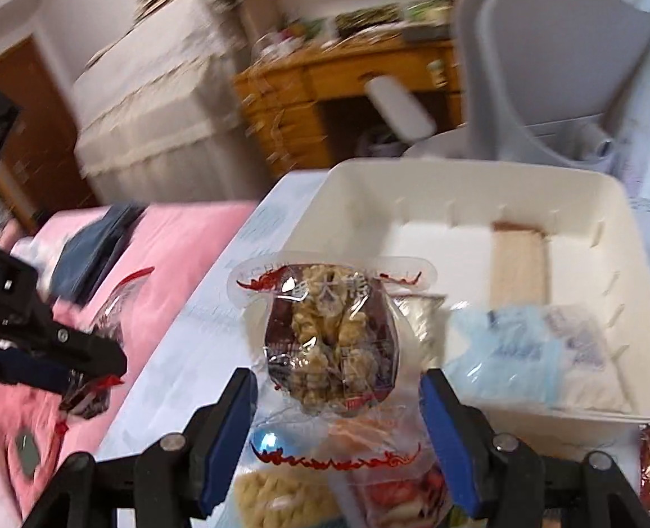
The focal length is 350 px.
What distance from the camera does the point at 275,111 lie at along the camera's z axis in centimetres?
128.9

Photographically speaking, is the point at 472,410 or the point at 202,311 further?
the point at 202,311

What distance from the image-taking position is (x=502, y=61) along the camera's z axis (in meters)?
0.35

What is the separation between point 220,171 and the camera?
1527 mm

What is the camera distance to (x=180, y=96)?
129.3cm

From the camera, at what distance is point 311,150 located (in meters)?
1.38

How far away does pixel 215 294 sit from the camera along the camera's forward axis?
43.5cm

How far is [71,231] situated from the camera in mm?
1221

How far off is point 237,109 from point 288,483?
1523mm

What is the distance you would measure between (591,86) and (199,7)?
1.47m

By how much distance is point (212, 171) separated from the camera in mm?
1546

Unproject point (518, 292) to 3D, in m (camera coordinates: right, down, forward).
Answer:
(0.178, 0.025, 0.282)

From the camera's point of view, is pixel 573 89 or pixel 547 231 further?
pixel 573 89

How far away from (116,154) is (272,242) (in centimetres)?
187.4

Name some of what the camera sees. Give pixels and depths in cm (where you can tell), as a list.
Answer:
- walnut-date packet (332, 342): 11.6 cm
- white bin (644, 292)

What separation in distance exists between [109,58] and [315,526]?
2.35m

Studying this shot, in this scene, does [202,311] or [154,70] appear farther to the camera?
[154,70]

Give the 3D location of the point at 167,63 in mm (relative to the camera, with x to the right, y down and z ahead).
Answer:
(-751, -962, 1315)
